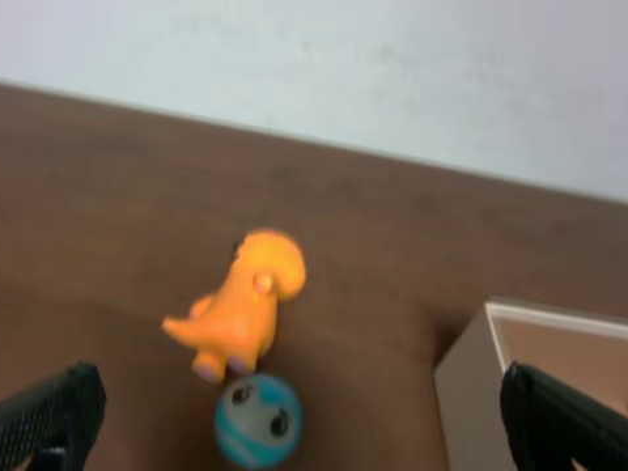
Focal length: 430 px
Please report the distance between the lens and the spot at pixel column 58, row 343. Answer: 33.0 centimeters.
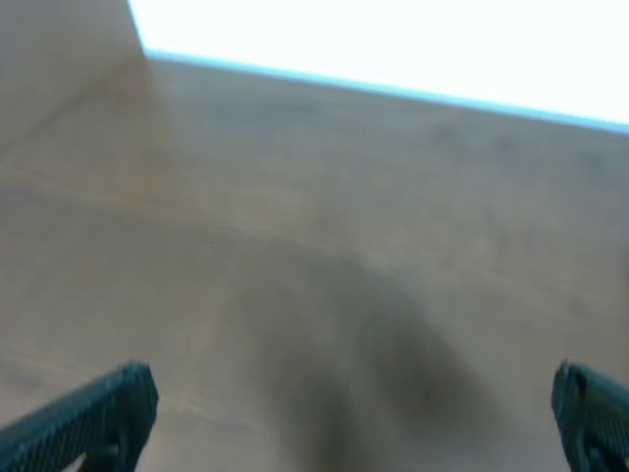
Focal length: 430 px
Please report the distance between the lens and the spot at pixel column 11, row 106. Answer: 56.3 centimeters.
